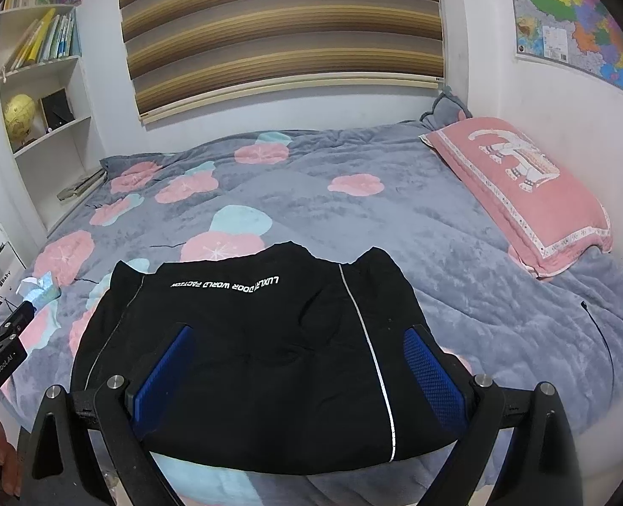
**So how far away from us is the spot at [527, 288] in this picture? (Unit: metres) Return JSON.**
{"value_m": 0.390}

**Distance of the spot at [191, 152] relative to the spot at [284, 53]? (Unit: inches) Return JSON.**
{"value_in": 23.1}

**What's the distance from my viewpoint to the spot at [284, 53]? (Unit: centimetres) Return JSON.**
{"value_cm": 82.1}

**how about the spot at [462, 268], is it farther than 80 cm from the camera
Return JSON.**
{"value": false}

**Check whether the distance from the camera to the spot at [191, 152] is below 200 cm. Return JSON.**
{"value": true}

